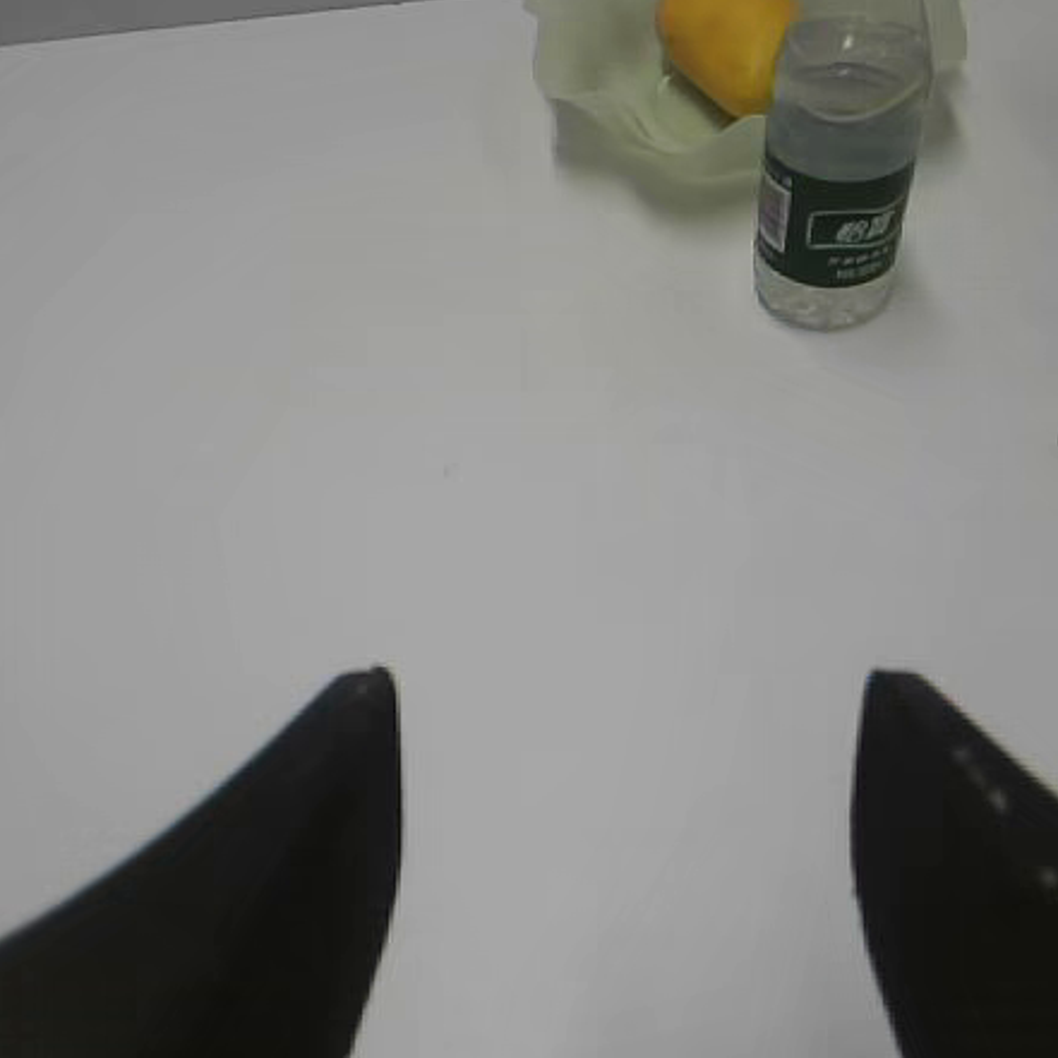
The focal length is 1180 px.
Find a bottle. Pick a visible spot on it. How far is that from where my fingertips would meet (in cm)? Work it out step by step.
Where the fingertips would meet: pixel (624, 790), depth: about 12.0 cm
Bottle: pixel (843, 147), depth: about 42.8 cm
Ahead = object depth - fingertip depth = 42.8 - 12.0 = 30.8 cm
Right of the fingertips: about 8.6 cm
Down from the fingertips: about -14.2 cm
Total distance = sqrt(ahead^2 + right^2 + down^2) = sqrt(30.8^2 + 8.6^2 + (-14.2)^2) = 35.0 cm
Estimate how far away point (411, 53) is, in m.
0.65
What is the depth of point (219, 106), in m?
0.62
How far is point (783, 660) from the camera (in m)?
0.40
